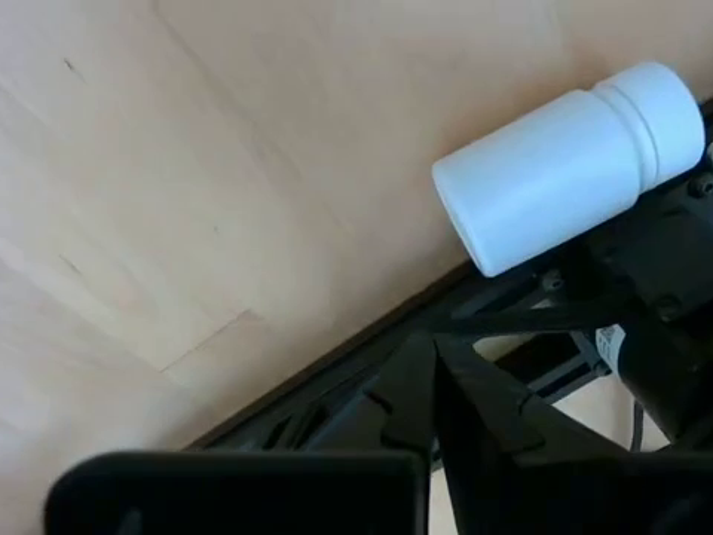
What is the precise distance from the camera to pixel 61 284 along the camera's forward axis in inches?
6.63

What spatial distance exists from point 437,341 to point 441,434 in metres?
0.019

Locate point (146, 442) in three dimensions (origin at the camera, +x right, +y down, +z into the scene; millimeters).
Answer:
(-93, 77, 216)

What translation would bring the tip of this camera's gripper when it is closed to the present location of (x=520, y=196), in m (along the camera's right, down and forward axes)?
(0.027, -0.038, 0.016)

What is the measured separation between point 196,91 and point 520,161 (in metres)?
0.092

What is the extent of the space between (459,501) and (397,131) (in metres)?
0.109

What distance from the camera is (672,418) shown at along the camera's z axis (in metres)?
0.128

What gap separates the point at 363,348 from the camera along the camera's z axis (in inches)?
7.30

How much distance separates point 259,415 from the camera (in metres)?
0.197

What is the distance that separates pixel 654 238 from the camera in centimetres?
13.9

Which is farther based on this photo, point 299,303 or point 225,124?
point 299,303

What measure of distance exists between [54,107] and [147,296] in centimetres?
6.7

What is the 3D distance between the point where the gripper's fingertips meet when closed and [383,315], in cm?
8.2

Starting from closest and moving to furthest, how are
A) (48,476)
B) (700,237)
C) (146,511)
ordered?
(146,511) < (700,237) < (48,476)

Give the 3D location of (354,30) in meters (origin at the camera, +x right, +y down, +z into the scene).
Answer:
(0.000, -0.066, 0.134)

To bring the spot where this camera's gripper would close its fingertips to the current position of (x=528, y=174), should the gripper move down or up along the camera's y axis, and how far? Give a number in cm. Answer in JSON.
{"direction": "up", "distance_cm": 4.4}

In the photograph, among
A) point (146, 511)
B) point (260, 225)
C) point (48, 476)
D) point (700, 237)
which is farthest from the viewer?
point (48, 476)

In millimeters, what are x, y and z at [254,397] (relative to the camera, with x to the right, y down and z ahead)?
(-43, 56, 208)

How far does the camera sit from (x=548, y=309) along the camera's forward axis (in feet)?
0.458

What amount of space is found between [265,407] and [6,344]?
96mm

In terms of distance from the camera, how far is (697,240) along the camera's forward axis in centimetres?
13.0

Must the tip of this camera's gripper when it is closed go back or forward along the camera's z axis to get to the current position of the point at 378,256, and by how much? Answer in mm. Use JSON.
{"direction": "forward", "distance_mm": 67}

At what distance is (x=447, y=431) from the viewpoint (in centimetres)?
8.6

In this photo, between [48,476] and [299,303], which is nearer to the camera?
[299,303]

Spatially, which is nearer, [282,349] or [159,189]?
[159,189]

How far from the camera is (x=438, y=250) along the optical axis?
6.94 inches

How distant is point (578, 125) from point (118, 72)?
0.125 metres
